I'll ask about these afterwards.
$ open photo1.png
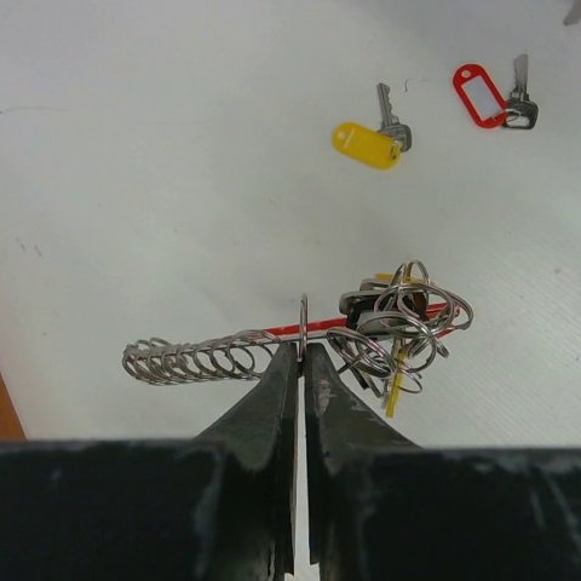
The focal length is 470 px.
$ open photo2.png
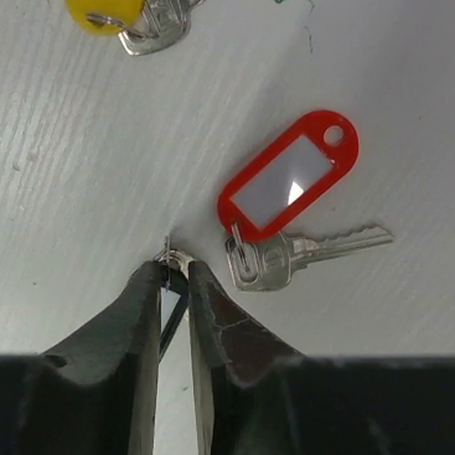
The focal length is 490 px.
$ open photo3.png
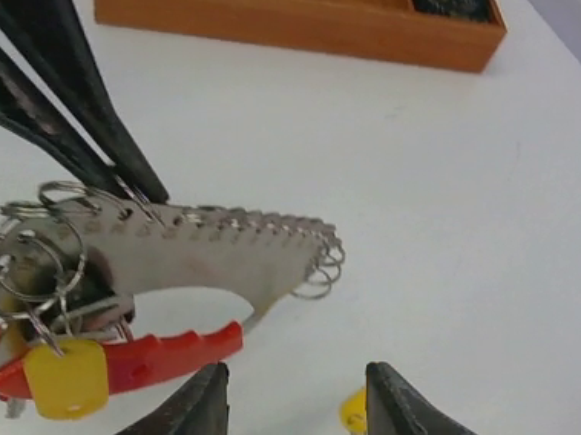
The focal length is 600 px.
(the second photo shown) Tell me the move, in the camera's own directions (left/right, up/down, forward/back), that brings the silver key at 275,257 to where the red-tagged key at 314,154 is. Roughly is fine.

1 centimetre right; 3 centimetres up; 1 centimetre back

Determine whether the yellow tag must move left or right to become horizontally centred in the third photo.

right

